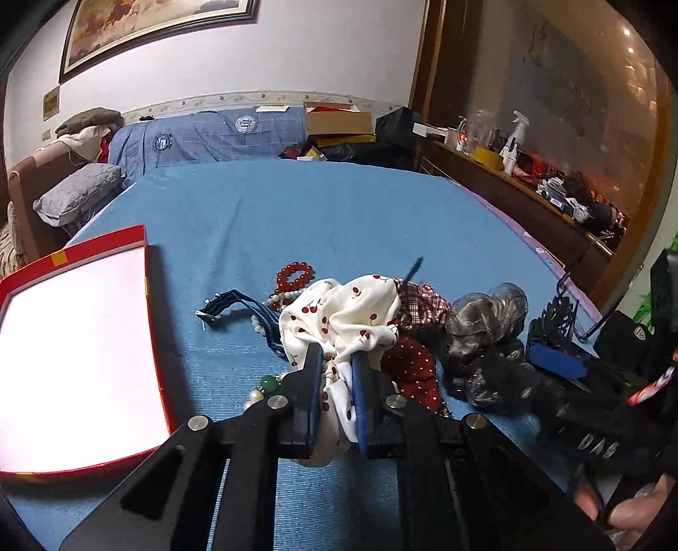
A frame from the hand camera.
> Report the depth value at the spot at pixel (510, 118).
(a) 0.765 m (b) 1.134 m
(a) 0.765 m
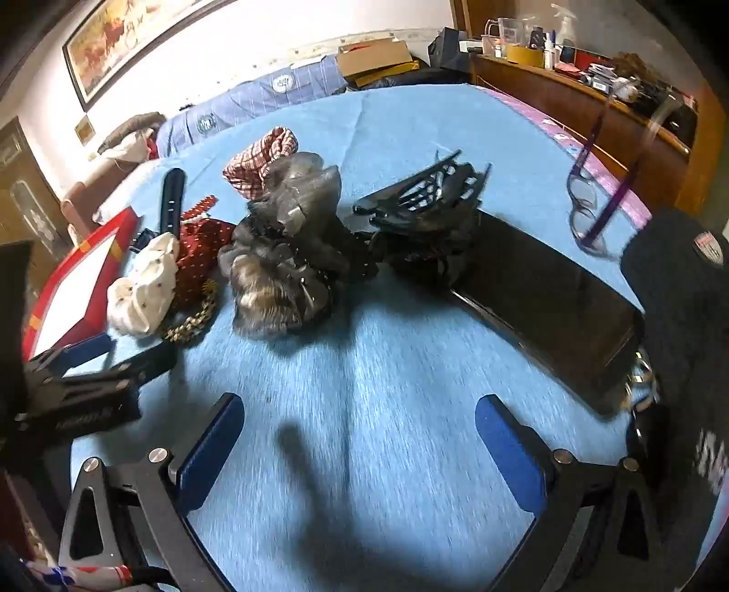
> Report the depth value at the spot at pixel (248, 448).
(a) 0.140 m (b) 0.069 m
(a) 0.140 m
